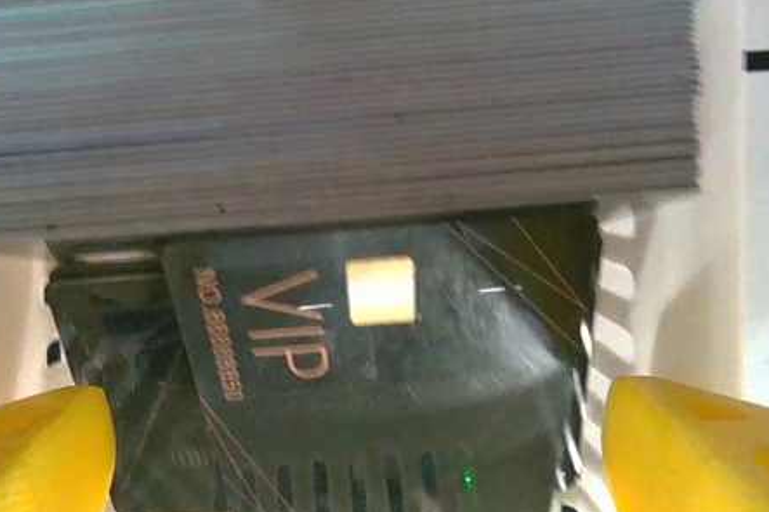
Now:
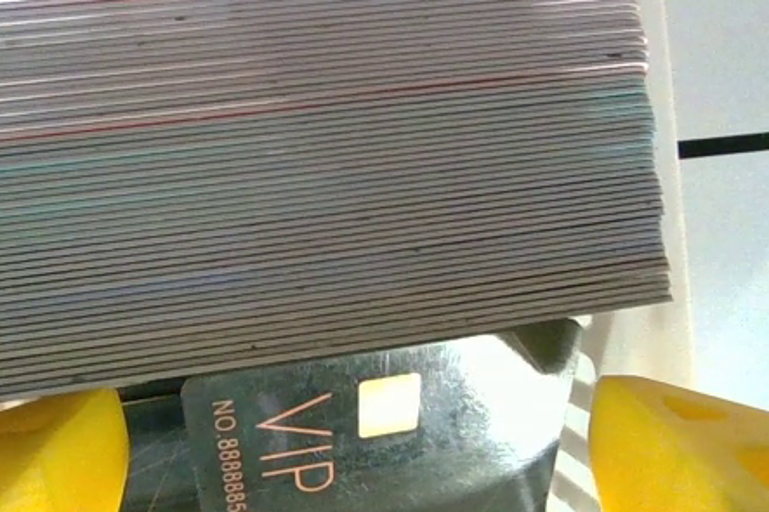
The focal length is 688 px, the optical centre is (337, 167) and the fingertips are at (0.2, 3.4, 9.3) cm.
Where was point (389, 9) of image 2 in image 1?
out of view
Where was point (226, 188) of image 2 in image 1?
[202, 41]
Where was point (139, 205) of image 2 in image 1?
[117, 56]
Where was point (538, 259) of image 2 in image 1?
[542, 134]
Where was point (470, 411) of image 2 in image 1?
[473, 306]
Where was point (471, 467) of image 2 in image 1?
[478, 370]
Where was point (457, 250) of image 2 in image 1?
[448, 119]
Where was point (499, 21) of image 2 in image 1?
out of view
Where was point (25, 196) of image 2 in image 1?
[12, 43]
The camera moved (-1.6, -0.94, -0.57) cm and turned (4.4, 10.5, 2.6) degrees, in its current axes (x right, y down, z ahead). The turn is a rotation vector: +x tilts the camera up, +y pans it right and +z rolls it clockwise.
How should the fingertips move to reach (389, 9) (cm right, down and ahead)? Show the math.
Match in image 1: out of view, so can't triangulate
Depth ≈ 8.1 cm
Right of the camera = (x − centre x) × depth / focal length = (389 − 337) × 8.1 / 688 = 0.6 cm
Down from the camera = (y − centre y) × depth / focal length = (9 − 167) × 8.1 / 688 = -1.9 cm
Offset = (right, down, depth) − fingertips = (0.6, -1.9, 8.1) − (0.2, 3.4, 9.3) = (0.4, -5.3, -1.2) cm
Between the fingers? no
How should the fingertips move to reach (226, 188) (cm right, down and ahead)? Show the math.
Match in image 1: (202, 41)
Lens distortion: small
Corrected for the turn = (202, 41) rotated by (-4.4, -10.5, -2.6) degrees = (62, 99)
Disparity in x = 62 − 226 = -164 px
Pixels from centre = 62 − 337 = -275 px
Depth = (focal length × move right − pixels from centre × move ahead) / disparity = (688 × (-1.6) − (-275) × (-0.57)) / (-164) = (-1100.8 − 156.75) / (-164) = -1257.55 / (-164) = 7.7 cm
Right of the camera = (x − centre x) × depth / focal length = (226 − 337) × 7.7 / 688 = -1.2 cm
Down from the camera = (y − centre y) × depth / focal length = (188 − 167) × 7.7 / 688 = 0.2 cm
Offset = (right, down, depth) − fingertips = (-1.2, 0.2, 7.7) − (0.2, 3.4, 9.3) = (-1.4, -3.2, -1.6) cm
Between the fingers? no
